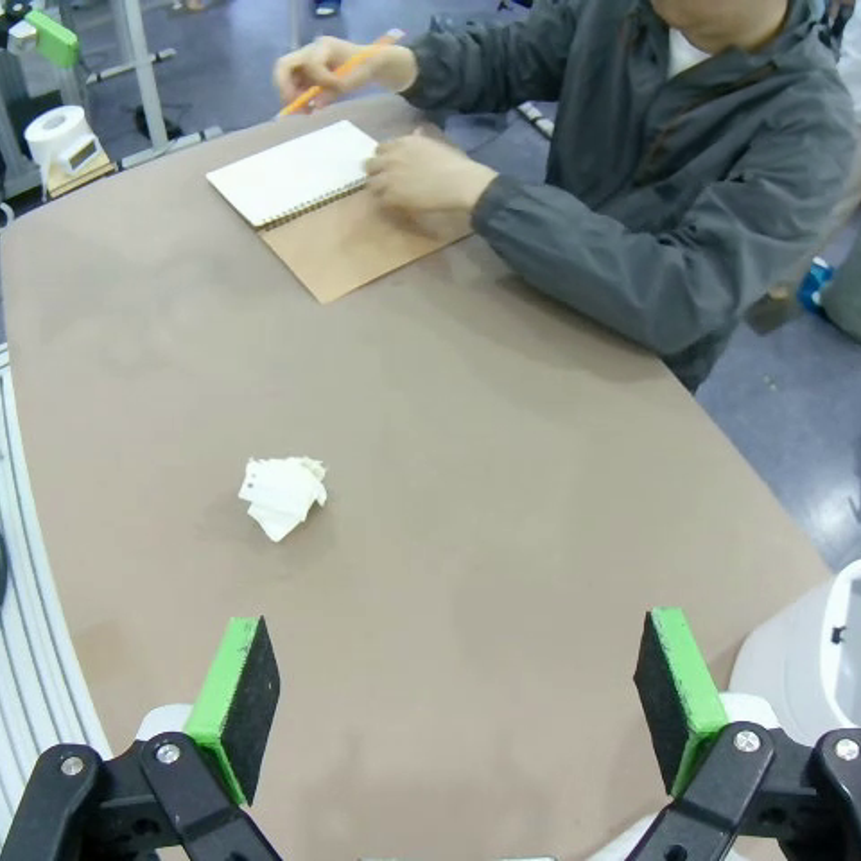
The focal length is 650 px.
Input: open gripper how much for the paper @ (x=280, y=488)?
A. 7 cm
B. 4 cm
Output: A
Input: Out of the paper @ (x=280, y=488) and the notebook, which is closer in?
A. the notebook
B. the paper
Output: B
